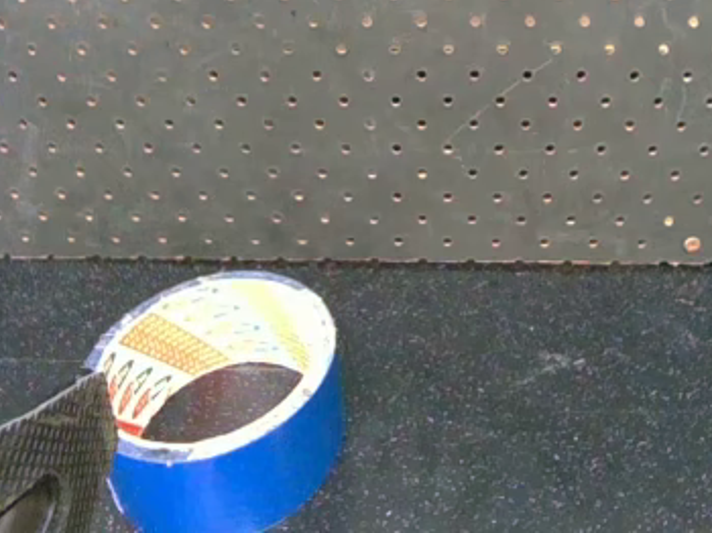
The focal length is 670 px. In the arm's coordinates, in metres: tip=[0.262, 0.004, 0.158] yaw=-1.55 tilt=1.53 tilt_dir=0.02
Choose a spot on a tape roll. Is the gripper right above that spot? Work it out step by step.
Tape roll: at (230, 481)
Going straight down, the gripper lands: below the image
Offset right in the image ≈ -0.065 m
Offset up in the image ≈ 0.064 m
Image right, in the arm's axes = (cos(yaw), sin(yaw)) = (cos(-1.55), sin(-1.55)) = (0.021, -1.000)
Image up, in the arm's axes = (-sin(yaw), cos(yaw)) = (1.000, 0.021)
Move = offset right × image right + offset up × image up = -0.065 × (0.021, -1.000) + 0.064 × (1.000, 0.021) = (0.063, 0.066) m
Goal = tip + move = (0.262, 0.004) + (0.063, 0.066) = (0.325, 0.070) m
Distance to move = √(0.063² + 0.066²) = 0.091 m
Lined up (within 0.02 m)? 0.091 ≥ 0.02, so no
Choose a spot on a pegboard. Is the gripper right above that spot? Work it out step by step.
Pegboard: at (633, 31)
Going straight down, the gripper lands: below the image
Offset right in the image ≈ 0.094 m
Offset up in the image ≈ 0.235 m
Image right, in the arm's axes = (cos(yaw), sin(yaw)) = (cos(-1.55), sin(-1.55)) = (0.021, -1.000)
Image up, in the arm's axes = (-sin(yaw), cos(yaw)) = (1.000, 0.021)
Move = offset right × image right + offset up × image up = 0.094 × (0.021, -1.000) + 0.235 × (1.000, 0.021) = (0.237, -0.089) m
Goal = tip + move = (0.262, 0.004) + (0.237, -0.089) = (0.499, -0.085) m
Distance to move = √(0.237² + (-0.089)²) = 0.253 m
Lined up (within 0.02 m)? 0.253 ≥ 0.02, so no
